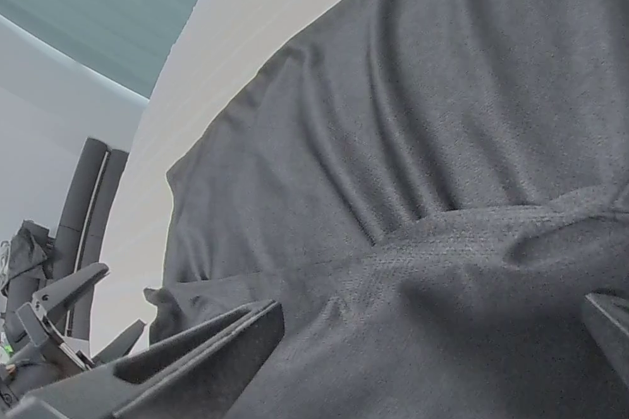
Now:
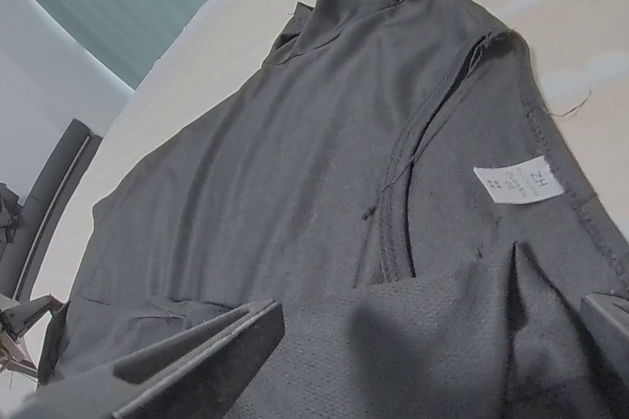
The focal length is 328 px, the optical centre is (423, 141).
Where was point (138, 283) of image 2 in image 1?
[316, 216]
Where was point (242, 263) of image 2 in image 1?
[569, 87]
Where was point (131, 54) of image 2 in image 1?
[134, 61]
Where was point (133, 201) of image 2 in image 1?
[241, 143]
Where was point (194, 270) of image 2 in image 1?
[462, 139]
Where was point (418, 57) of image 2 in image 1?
out of view
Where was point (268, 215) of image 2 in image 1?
[574, 30]
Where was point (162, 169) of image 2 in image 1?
[285, 87]
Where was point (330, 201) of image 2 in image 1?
out of view
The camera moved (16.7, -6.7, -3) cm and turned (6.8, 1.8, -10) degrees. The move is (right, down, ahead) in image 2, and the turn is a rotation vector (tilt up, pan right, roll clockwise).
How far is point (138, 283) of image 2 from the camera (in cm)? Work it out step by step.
Same point in image 1: (316, 216)
Lens distortion: too large to triangulate
Depth by eye ~ 21.4 cm
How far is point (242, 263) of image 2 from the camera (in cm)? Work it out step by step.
Same point in image 1: (569, 87)
Lens distortion: too large to triangulate
Depth by eye ~ 16.9 cm
